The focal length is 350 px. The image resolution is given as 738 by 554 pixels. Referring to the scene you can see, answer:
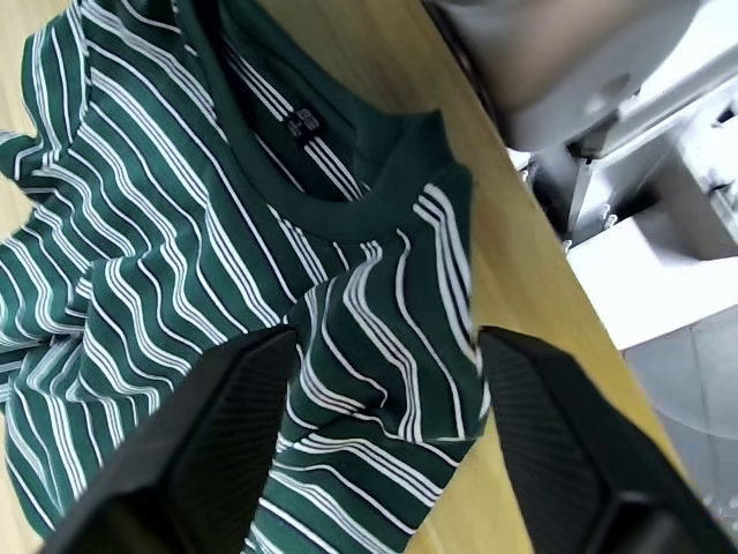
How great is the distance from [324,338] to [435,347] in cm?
4.4

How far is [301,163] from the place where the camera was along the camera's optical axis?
16.5 centimetres

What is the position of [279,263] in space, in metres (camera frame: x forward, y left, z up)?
(0.164, 0.044, 0.017)

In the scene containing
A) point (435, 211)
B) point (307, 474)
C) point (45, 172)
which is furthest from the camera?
point (45, 172)

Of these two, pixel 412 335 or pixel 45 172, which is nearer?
pixel 412 335

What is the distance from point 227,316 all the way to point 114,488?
12.6cm

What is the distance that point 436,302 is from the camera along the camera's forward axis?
12.5 centimetres

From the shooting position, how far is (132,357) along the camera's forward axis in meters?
0.200

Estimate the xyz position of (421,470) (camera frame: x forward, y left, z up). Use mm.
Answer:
(141, -19, -69)

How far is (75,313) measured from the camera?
22.3 centimetres

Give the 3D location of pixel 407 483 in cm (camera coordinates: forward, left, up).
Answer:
(14.4, -1.4, -7.5)

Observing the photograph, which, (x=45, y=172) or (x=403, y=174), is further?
(x=45, y=172)

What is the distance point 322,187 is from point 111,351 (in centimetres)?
16.0

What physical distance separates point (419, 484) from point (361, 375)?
5.1cm

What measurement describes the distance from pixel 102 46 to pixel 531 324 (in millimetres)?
278

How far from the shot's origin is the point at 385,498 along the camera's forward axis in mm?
149

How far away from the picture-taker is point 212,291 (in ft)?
0.567

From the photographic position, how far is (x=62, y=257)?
22.6cm

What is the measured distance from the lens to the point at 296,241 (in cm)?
16.2

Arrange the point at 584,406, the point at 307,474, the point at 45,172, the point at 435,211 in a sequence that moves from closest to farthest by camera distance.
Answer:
the point at 584,406
the point at 435,211
the point at 307,474
the point at 45,172

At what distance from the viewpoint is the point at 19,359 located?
24.9 centimetres

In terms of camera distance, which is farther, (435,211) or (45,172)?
(45,172)

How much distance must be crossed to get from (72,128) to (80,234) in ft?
0.228
